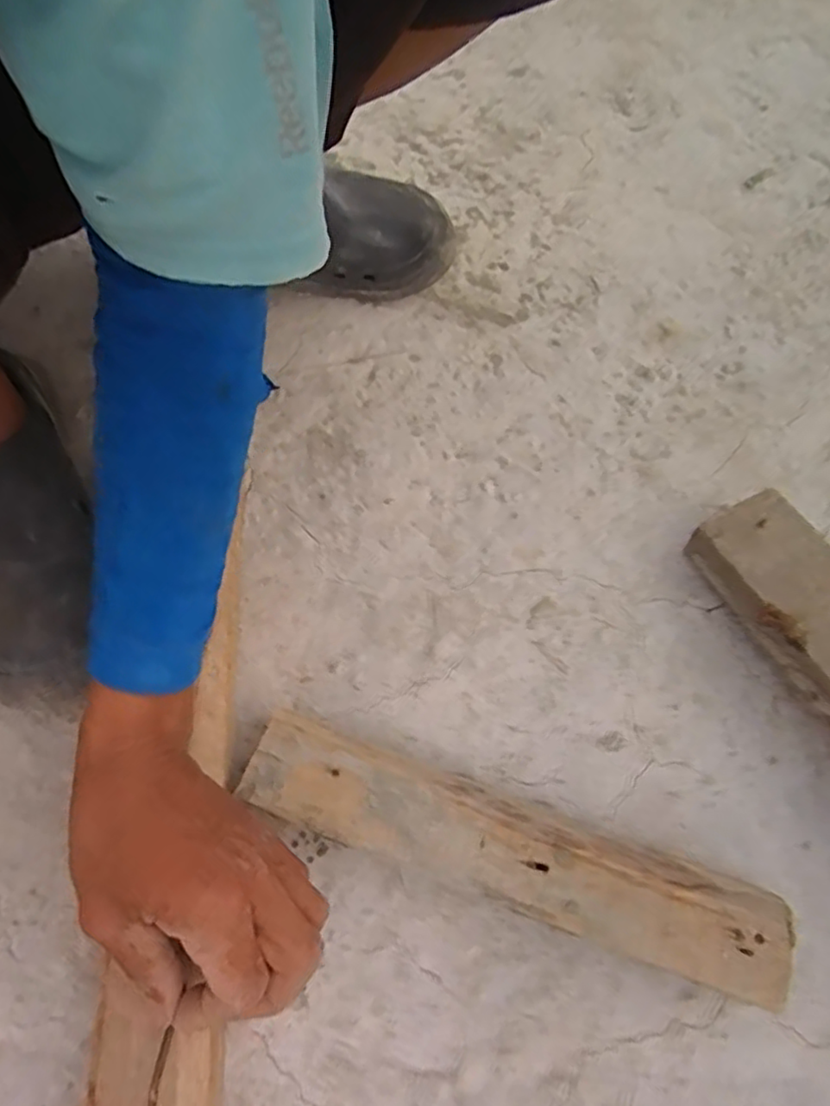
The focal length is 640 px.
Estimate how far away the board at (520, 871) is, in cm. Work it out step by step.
Opposite edges: (252, 753), (791, 959)
Actual size ≈ 32.6 cm
Apparent size = √((791 - 252)² + (959 - 753)²) = 577 px
Depth = focal length · actual size / apparent size = 640 · 32.6 / 577 = 36.2 cm
